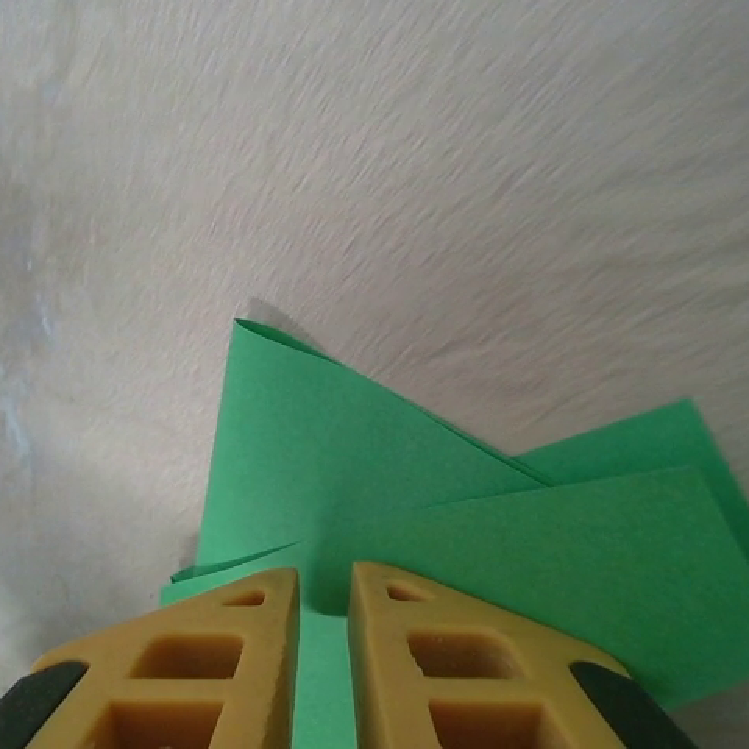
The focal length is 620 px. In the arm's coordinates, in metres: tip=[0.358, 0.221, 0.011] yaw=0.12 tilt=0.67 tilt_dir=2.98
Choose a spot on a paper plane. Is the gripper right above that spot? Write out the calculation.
Paper plane: pixel (454, 500)
Where the gripper would land: (333, 589)
Gap right in the picture ≈ 0.020 m
Gap up in the picture ≈ 0.022 m
Picture right, in the arm's axes = (cos(yaw), sin(yaw)) = (cos(0.12), sin(0.12)) = (0.993, 0.120)
Picture up, in the arm's axes = (-sin(yaw), cos(yaw)) = (-0.120, 0.993)
Move = gap right × picture right + gap up × picture up = 0.020 × (0.993, 0.120) + 0.022 × (-0.120, 0.993) = (0.017, 0.024) m
New position = tip + move = (0.358, 0.221) + (0.017, 0.024) = (0.375, 0.245) m
Distance to move = √(0.017² + 0.024²) = 0.029 m
Lined up (within 0.02 m)? 0.029 ≥ 0.02, so no
